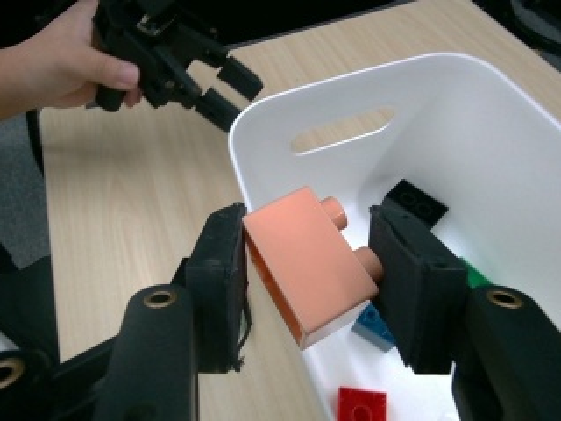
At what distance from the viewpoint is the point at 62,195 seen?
380 millimetres

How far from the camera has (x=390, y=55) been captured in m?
0.484

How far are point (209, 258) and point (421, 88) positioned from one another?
24.5 cm

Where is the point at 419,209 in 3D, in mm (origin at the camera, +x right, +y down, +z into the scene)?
(119, -1, 328)

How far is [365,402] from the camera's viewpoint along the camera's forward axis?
0.251m

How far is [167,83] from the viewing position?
0.281m

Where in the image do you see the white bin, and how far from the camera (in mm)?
(519, 114), 234 mm

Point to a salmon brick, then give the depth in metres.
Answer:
(307, 264), 0.089 metres

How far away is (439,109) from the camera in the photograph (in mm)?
281

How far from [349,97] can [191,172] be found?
198 mm

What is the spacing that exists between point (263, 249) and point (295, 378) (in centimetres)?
22.9

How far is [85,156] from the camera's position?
40.6 cm

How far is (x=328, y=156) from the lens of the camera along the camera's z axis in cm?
29.9

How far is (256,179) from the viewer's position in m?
0.273

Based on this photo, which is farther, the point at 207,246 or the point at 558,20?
the point at 558,20

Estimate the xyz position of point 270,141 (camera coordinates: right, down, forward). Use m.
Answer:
(-0.007, -0.047, 0.258)

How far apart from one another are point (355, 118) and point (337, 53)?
0.118 meters

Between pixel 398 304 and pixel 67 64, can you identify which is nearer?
pixel 398 304

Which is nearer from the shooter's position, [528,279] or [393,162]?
[528,279]
